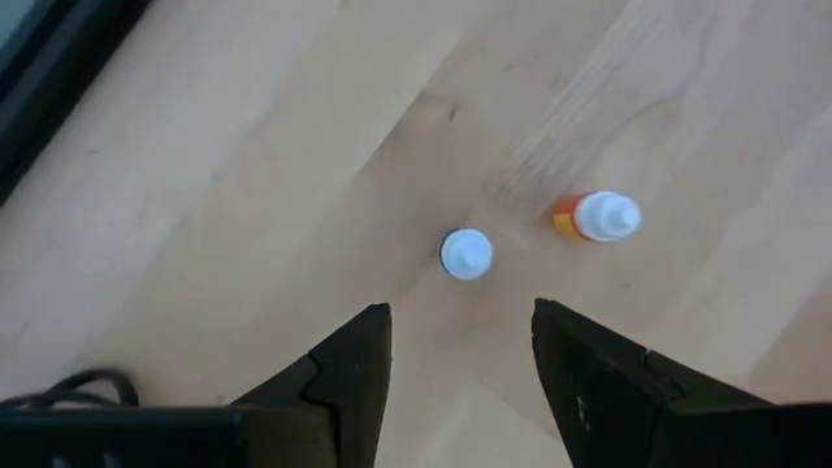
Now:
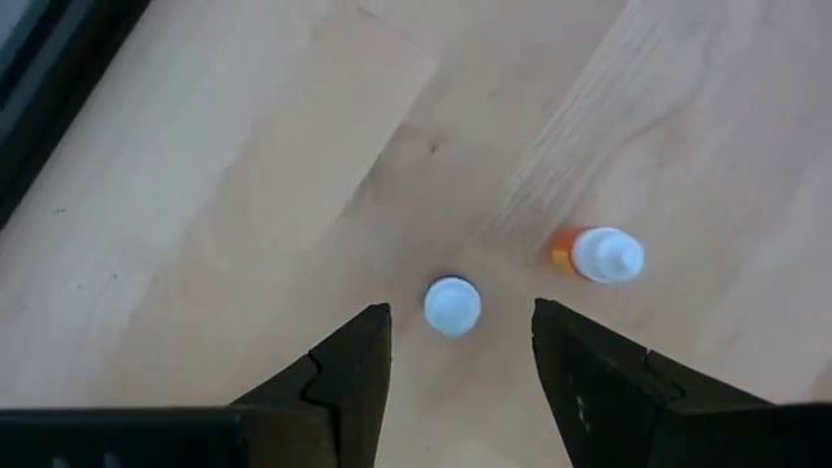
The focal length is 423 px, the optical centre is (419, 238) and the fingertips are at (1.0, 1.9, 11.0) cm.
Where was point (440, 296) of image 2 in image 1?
[457, 242]
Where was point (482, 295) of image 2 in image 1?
[493, 245]
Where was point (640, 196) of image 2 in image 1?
[636, 170]
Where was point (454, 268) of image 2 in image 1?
[466, 224]
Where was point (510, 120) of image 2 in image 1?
[522, 94]
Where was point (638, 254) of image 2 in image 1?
[635, 214]
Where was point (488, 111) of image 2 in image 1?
[503, 84]
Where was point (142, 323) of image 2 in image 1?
[164, 263]
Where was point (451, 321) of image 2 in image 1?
[467, 264]
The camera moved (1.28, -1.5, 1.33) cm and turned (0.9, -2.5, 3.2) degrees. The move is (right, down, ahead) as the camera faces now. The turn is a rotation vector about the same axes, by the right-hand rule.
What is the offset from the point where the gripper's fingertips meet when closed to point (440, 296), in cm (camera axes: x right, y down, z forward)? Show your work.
Same point in image 1: (457, 242)
Lens distortion: small
Corrected for the turn = (457, 242) rotated by (-0.9, 2.5, -3.2) degrees = (476, 246)
Disparity in y = 246 - 296 = -50 px
Pixels from centre = 246 - 238 = 8 px
Depth = (focal length × move down - pixels from centre × move ahead) / disparity = (423 × (-1.5) - 8 × 1.33) / (-50) = (-634.5 - 10.64) / (-50) = -645.14 / (-50) = 12.9 cm
Right of the camera = (x - centre x) × depth / focal length = (440 - 419) × 12.9 / 423 = 0.6 cm
Down from the camera = (y - centre y) × depth / focal length = (296 - 238) × 12.9 / 423 = 1.8 cm
Offset = (right, down, depth) - fingertips = (0.6, 1.8, 12.9) - (1.0, 1.9, 11.0) = (-0.4, -0.1, 1.9) cm
Between the fingers? no
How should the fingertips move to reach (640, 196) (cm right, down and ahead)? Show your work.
Same point in image 1: (636, 170)
Lens distortion: small
Corrected for the turn = (636, 170) rotated by (-0.9, 2.5, -3.2) degrees = (655, 163)
Disparity in y = 163 - 196 = -33 px
Pixels from centre = 163 - 238 = -75 px
Depth = (focal length × move down - pixels from centre × move ahead) / disparity = (423 × (-1.5) - (-75) × 1.33) / (-33) = (-634.5 - (-99.75)) / (-33) = -534.75 / (-33) = 16.2 cm
Right of the camera = (x - centre x) × depth / focal length = (640 - 419) × 16.2 / 423 = 8.5 cm
Down from the camera = (y - centre y) × depth / focal length = (196 - 238) × 16.2 / 423 = -1.6 cm
Offset = (right, down, depth) - fingertips = (8.5, -1.6, 16.2) - (1.0, 1.9, 11.0) = (7.5, -3.5, 5.2) cm
Between the fingers? no
